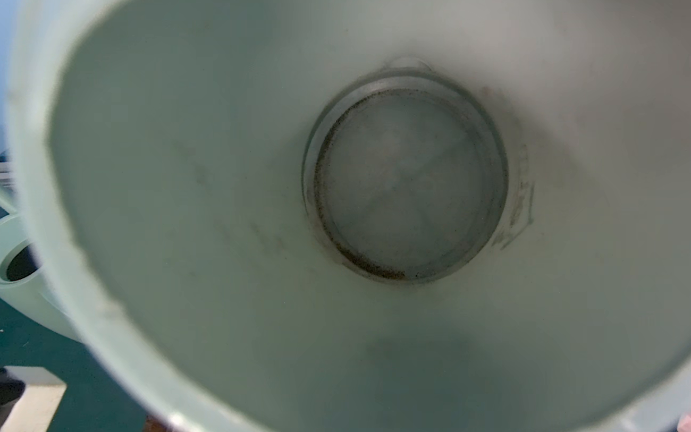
camera-to-spot at (25, 344) distance:
0.590 meters
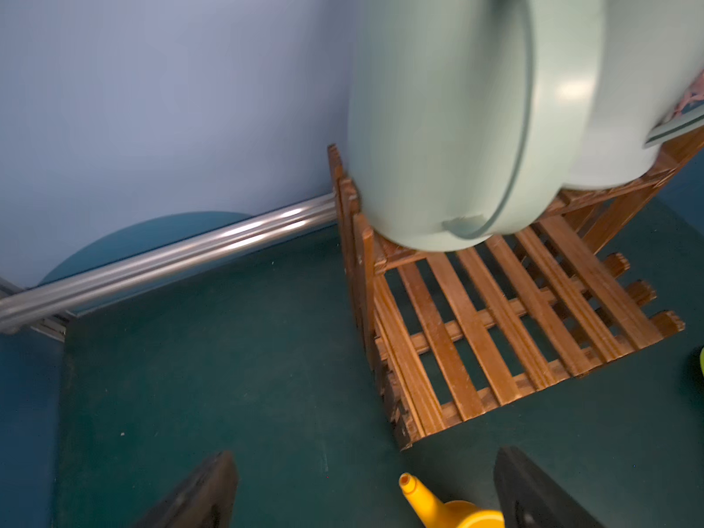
camera-to-spot at (288, 79) distance:
0.393 meters
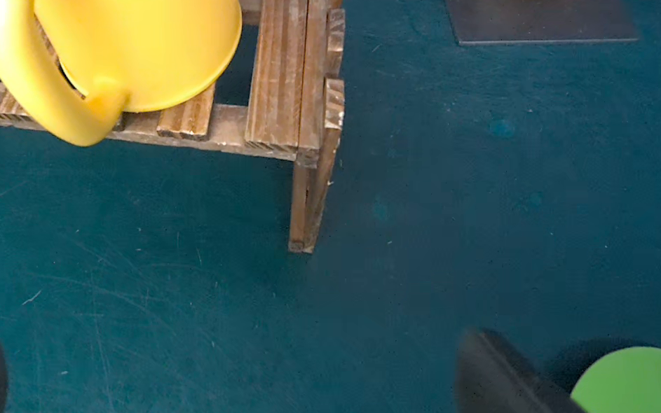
camera-to-spot at (363, 351) distance:
0.335 meters
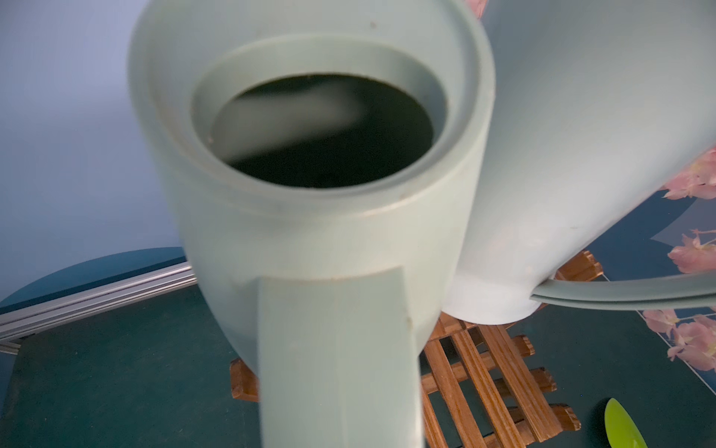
camera-to-spot at (616, 404) distance:
0.414 meters
